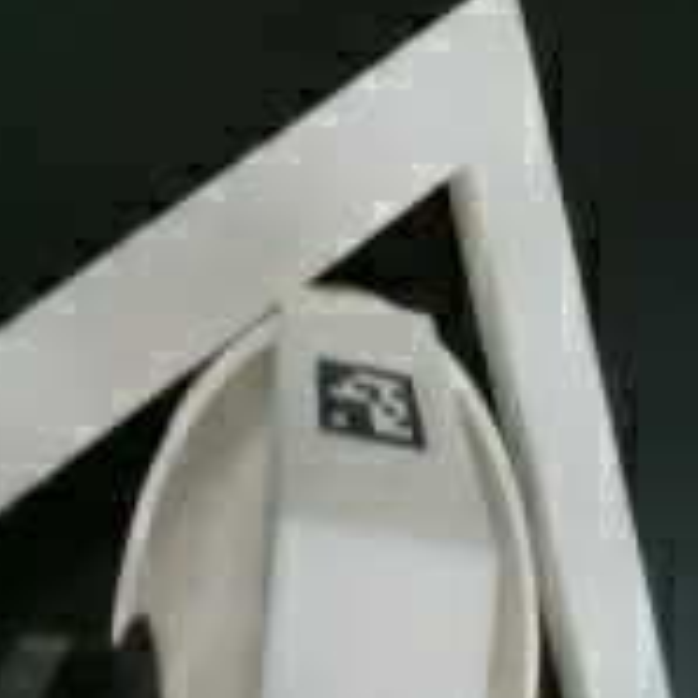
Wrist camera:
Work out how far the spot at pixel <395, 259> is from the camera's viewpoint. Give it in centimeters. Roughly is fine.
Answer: about 20cm
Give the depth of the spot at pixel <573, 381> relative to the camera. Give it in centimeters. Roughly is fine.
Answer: about 18cm
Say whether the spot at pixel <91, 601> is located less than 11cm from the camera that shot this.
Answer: no
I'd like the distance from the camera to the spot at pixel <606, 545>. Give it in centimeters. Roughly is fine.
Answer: about 18cm
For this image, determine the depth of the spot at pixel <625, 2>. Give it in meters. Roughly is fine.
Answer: about 0.20m
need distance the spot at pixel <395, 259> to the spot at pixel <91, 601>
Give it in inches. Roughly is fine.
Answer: about 4in
